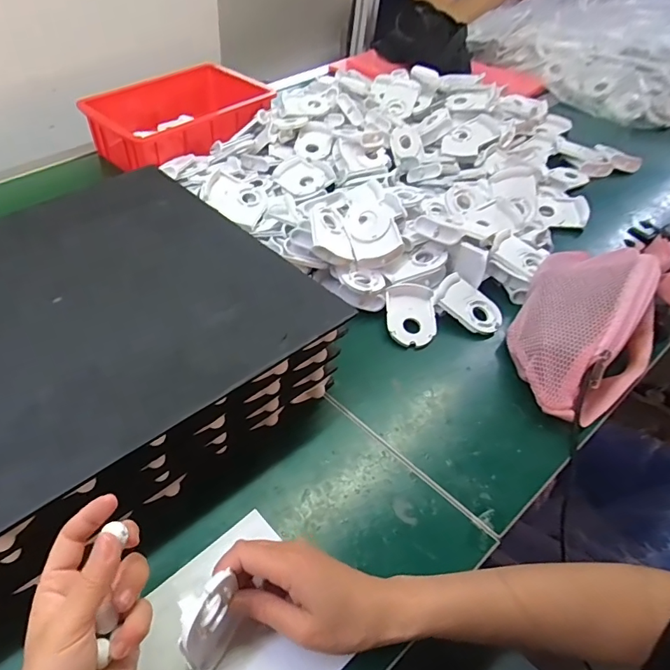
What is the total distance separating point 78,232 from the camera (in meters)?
0.461

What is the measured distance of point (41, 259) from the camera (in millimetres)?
428

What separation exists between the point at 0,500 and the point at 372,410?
1.127ft

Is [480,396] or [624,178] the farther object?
[624,178]

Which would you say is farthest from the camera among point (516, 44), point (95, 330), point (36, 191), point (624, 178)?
point (516, 44)

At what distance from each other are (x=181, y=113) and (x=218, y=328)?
65.5 centimetres

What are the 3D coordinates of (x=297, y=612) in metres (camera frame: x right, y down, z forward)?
(-0.025, 0.188, 0.284)

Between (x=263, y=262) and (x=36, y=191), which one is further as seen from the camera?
(x=36, y=191)

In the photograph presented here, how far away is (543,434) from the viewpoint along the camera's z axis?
479mm

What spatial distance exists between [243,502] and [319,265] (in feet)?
1.024

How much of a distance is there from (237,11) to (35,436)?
2.000 metres

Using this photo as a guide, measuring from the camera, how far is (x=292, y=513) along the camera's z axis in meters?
0.386

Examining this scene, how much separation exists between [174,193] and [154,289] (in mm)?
178

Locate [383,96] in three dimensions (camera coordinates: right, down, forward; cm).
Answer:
(7.4, -41.6, 90.2)

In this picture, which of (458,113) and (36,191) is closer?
(36,191)

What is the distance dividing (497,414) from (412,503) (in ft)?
0.473

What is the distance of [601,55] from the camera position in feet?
3.629

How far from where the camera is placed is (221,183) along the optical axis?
67.8 centimetres

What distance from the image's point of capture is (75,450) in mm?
286

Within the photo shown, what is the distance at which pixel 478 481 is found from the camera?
435mm

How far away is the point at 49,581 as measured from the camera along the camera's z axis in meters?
0.239

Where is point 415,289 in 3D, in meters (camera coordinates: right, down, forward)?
(0.091, -0.050, 0.585)

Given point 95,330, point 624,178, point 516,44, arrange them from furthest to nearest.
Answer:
point 516,44, point 624,178, point 95,330
